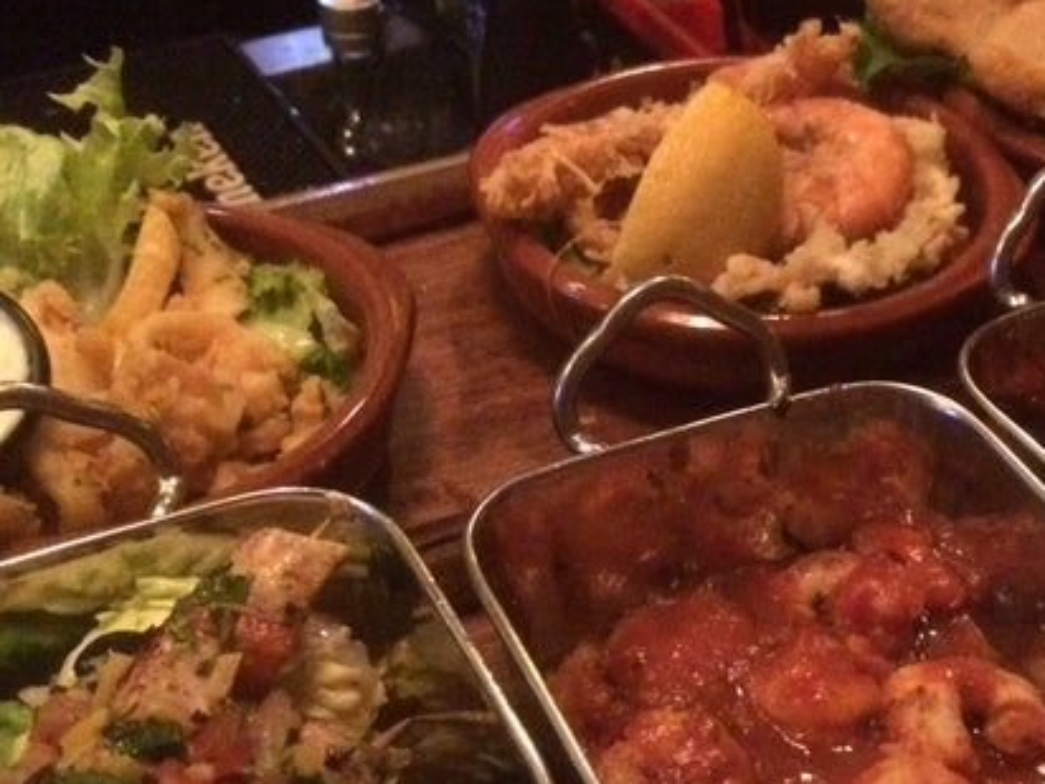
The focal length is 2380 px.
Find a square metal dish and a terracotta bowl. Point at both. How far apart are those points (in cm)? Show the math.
Square metal dish: pixel (757, 536), depth ≈ 59.3 cm
Terracotta bowl: pixel (800, 333), depth ≈ 63.7 cm
Difference across the image ≈ 5.5 cm
Depth difference = 63.7 - 59.3 = 4.4 cm
Total distance = sqrt(difference across the image^2 + depth difference^2) = sqrt(5.5^2 + 4.4^2) = 7.0 cm
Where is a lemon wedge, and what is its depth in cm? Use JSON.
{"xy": [703, 191], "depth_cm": 65.5}
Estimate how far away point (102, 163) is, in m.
0.670
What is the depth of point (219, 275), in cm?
64.9
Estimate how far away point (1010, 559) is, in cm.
57.4
